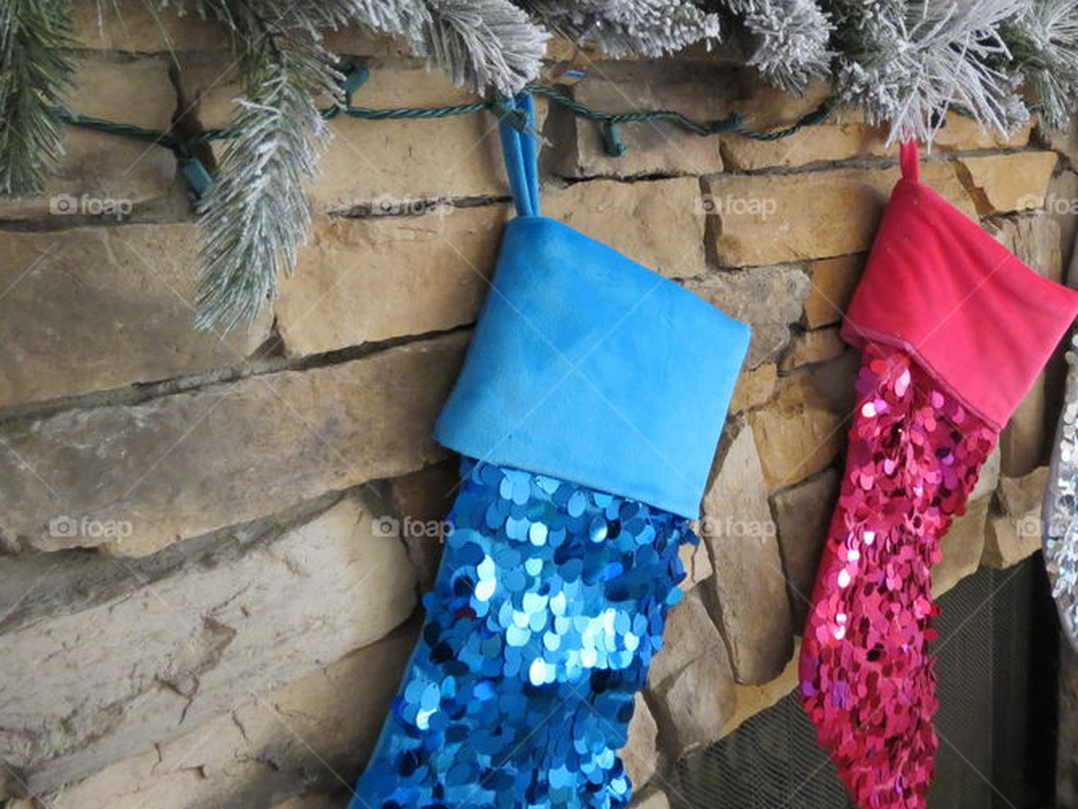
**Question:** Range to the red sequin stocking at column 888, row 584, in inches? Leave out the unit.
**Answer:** 43.5

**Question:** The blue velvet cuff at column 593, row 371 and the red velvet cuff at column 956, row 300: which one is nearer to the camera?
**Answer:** blue velvet cuff

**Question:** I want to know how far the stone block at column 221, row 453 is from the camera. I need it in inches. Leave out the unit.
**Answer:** 30.1

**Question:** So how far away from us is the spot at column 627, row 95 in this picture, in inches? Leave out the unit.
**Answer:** 36.3

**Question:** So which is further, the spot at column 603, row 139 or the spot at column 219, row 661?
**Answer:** spot at column 603, row 139

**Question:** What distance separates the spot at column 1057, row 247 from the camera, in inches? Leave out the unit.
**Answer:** 52.0

